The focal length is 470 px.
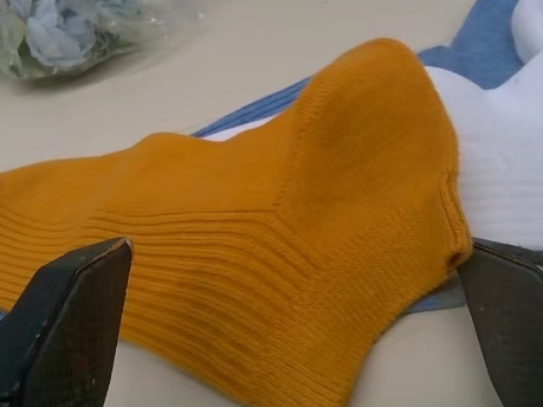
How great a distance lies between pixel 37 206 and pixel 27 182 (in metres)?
0.016

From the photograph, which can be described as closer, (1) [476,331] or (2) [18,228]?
(1) [476,331]

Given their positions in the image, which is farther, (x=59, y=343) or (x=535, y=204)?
(x=535, y=204)

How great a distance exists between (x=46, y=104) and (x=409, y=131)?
0.796 ft

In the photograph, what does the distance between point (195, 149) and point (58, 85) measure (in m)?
0.190

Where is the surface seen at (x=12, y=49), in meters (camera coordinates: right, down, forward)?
(-0.156, -0.093, 0.271)

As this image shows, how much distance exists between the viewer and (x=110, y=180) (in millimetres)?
160

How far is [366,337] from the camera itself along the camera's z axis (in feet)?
0.343

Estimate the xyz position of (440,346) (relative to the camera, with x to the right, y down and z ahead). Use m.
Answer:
(0.038, 0.032, 0.106)

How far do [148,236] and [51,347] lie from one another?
7.1 centimetres

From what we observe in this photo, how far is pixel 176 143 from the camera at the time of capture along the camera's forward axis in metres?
0.162

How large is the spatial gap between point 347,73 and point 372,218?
0.119 ft

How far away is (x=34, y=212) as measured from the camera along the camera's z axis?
6.61 inches

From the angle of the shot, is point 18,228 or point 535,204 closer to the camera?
point 535,204

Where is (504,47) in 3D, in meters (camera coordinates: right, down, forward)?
(0.094, -0.063, 0.190)

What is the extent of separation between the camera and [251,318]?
107 mm

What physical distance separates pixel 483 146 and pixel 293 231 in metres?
0.062

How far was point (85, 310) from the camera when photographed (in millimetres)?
73

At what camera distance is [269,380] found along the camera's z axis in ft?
0.334

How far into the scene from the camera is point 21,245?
154 mm

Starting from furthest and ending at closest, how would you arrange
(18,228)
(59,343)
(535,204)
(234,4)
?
(234,4)
(18,228)
(535,204)
(59,343)

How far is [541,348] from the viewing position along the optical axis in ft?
0.237

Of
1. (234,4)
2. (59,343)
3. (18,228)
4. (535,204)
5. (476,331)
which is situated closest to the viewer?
(59,343)
